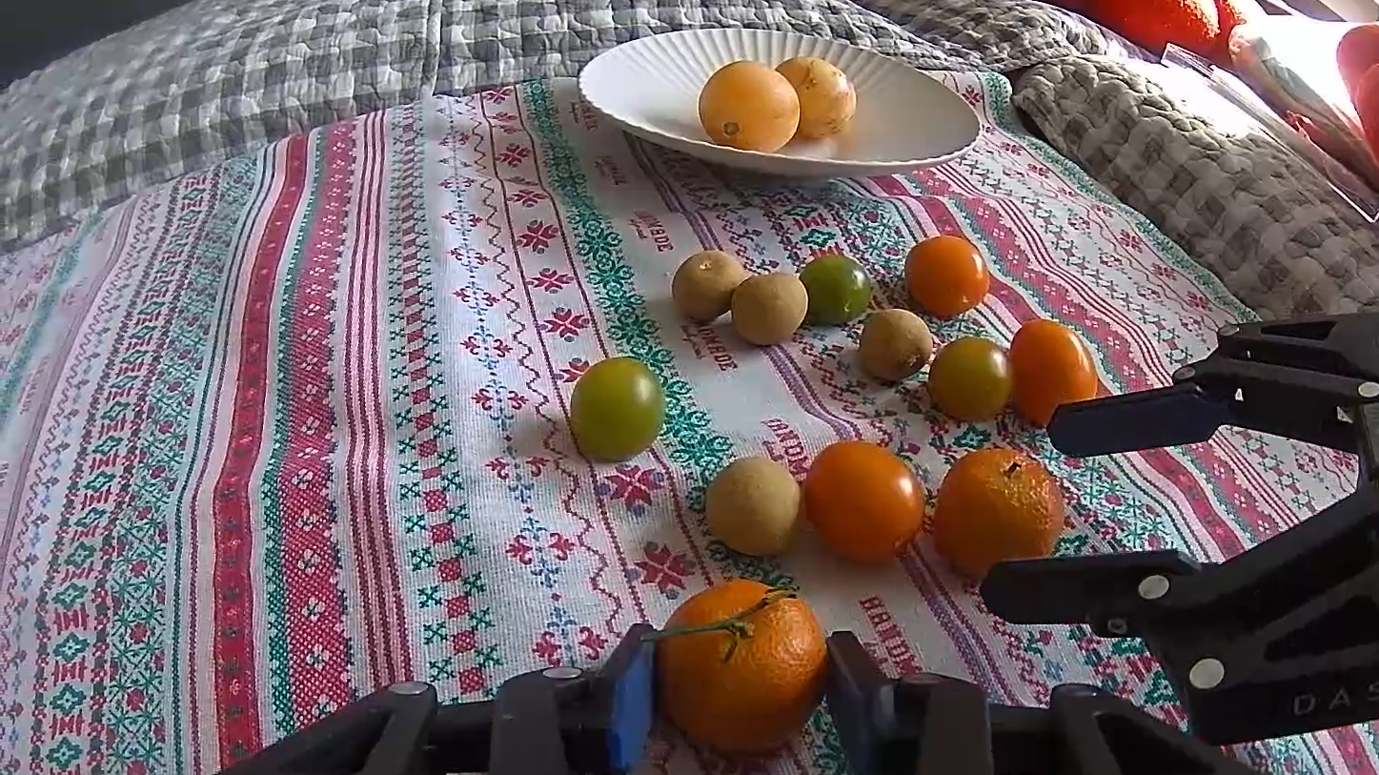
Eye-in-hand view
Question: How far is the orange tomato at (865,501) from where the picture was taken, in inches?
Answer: Seen from the camera, the orange tomato at (865,501) lies at a depth of 7.2 in.

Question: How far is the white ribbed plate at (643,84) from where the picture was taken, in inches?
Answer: Seen from the camera, the white ribbed plate at (643,84) lies at a depth of 13.5 in.

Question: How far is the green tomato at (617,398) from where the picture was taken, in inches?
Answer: Seen from the camera, the green tomato at (617,398) lies at a depth of 7.7 in.

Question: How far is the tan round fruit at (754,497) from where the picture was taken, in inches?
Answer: Seen from the camera, the tan round fruit at (754,497) lies at a depth of 7.3 in.

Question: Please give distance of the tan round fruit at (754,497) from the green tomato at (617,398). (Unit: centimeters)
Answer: The actual distance between the tan round fruit at (754,497) and the green tomato at (617,398) is close to 4.8 cm.

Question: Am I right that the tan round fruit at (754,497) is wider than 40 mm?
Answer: No.

